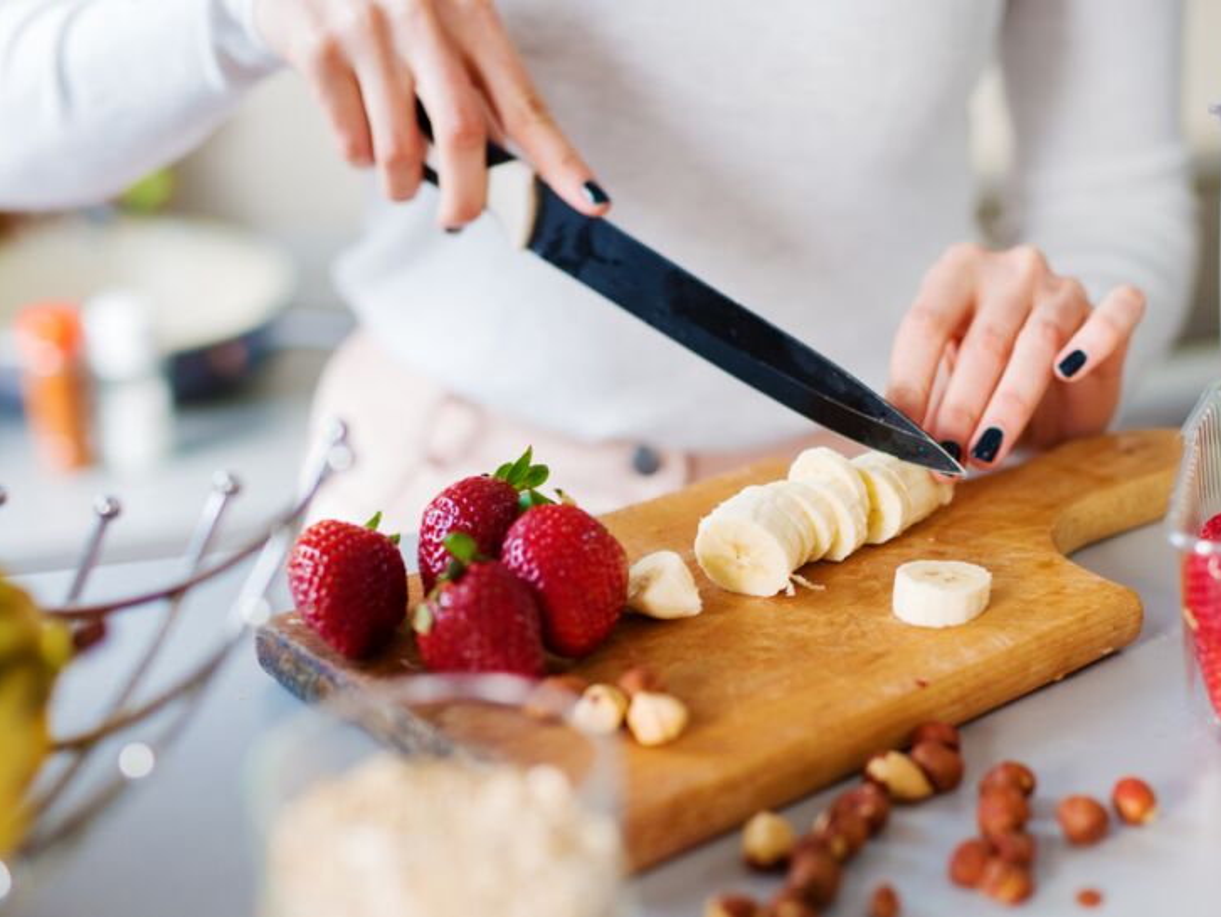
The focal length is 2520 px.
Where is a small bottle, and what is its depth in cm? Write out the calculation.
Pixel: (128, 382)
Endpoints: (111, 291), (143, 470)
Apparent size = sqrt((143 - 111)^2 + (470 - 291)^2) = 182 px
Actual size ≈ 10.4 cm
Depth = focal length * actual size / apparent size = 2520 * 10.4 / 182 = 144.0 cm
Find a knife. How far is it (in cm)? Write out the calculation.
Pixel: (697, 313)
Endpoints: (424, 127), (959, 470)
Apparent size = sqrt((959 - 424)^2 + (470 - 127)^2) = 636 px
Actual size ≈ 21.2 cm
Depth = focal length * actual size / apparent size = 2520 * 21.2 / 636 = 84.0 cm
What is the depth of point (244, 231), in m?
1.590
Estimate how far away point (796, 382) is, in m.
0.842
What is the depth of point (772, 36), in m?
0.970
